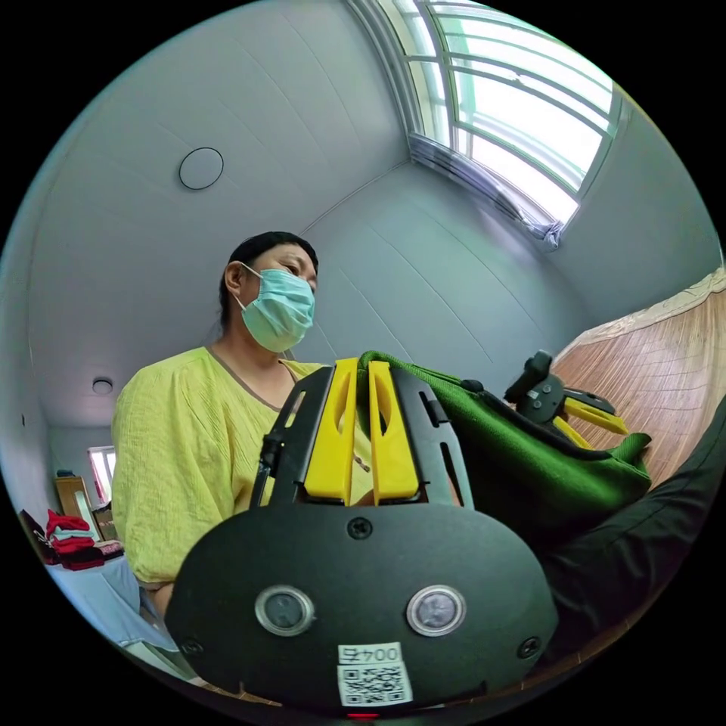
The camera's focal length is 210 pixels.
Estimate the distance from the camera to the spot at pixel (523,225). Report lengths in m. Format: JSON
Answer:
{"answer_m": 1.48}
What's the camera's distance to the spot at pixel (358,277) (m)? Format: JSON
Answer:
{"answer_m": 2.29}
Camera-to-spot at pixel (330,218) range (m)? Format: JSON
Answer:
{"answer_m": 2.42}
